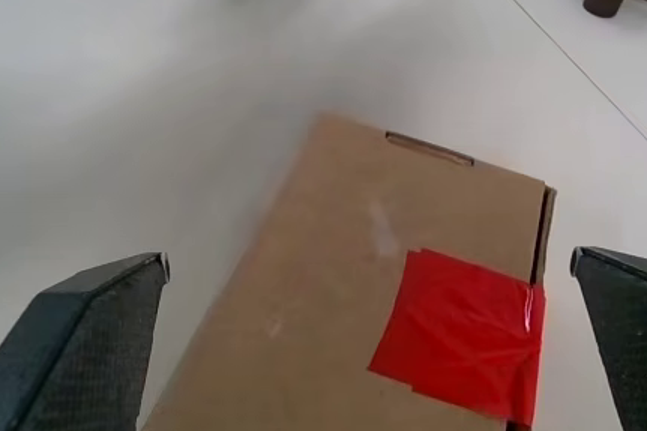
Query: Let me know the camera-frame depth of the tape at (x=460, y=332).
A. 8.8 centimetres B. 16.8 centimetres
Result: B.
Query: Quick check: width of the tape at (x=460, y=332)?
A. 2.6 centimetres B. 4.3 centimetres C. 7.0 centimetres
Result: B.
